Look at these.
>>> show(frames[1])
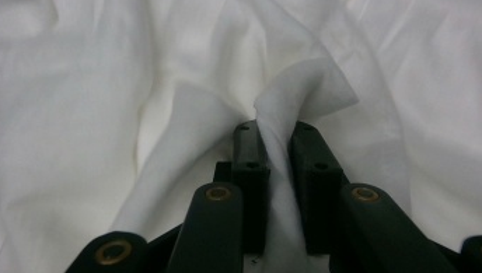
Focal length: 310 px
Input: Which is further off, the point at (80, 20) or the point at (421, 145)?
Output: The point at (80, 20).
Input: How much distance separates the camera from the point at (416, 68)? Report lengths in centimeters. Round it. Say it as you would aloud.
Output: Sixteen centimetres.
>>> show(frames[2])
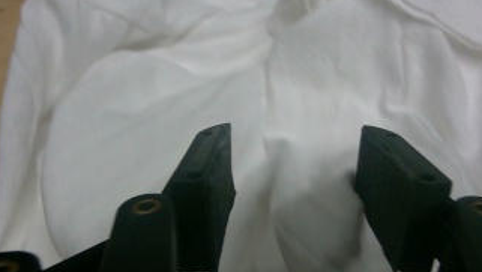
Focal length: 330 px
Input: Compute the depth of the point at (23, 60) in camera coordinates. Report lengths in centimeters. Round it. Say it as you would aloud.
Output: Twenty-three centimetres.
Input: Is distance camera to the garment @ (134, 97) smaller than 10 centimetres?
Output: No.
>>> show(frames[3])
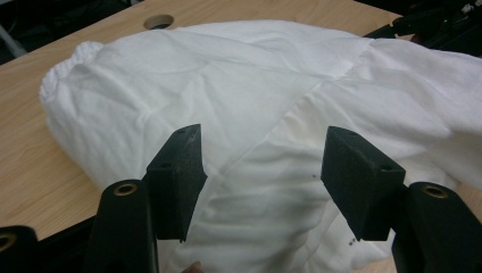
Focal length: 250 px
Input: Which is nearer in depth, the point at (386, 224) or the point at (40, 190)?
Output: The point at (386, 224).
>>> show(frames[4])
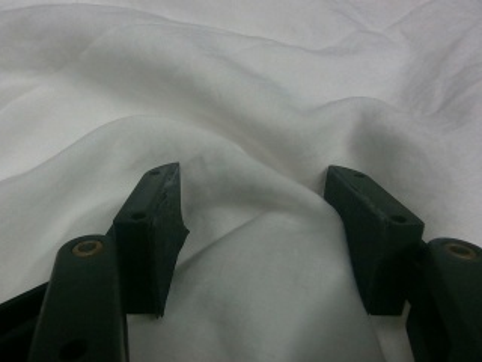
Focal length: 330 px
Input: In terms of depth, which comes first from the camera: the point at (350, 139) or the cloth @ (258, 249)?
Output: The cloth @ (258, 249).
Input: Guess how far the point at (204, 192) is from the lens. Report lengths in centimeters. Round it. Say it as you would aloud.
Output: Ten centimetres.
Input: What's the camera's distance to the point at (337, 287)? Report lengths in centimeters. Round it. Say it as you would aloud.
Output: Eight centimetres.
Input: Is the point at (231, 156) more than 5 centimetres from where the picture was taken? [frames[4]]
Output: Yes.
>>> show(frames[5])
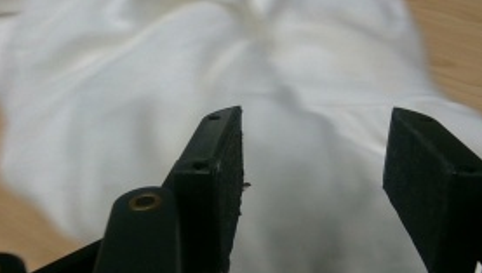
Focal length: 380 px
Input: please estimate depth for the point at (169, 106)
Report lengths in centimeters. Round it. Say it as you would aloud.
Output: Twenty-one centimetres.
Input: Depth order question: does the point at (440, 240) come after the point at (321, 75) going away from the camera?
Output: No.
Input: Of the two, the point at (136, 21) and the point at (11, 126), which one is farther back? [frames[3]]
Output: The point at (136, 21).
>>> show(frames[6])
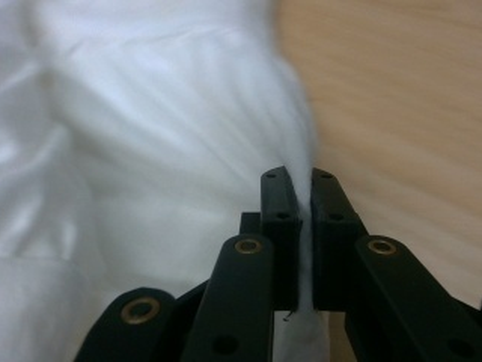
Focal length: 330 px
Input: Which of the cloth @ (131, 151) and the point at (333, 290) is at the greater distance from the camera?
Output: The cloth @ (131, 151).
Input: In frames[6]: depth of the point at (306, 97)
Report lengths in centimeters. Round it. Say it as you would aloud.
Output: Seventeen centimetres.
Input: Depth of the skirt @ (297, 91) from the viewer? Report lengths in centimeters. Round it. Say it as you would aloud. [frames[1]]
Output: Twelve centimetres.
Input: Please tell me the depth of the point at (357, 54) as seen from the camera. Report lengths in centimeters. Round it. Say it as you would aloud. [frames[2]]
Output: Twenty-two centimetres.
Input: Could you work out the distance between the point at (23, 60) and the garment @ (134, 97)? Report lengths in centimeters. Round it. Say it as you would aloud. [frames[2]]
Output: Eight centimetres.
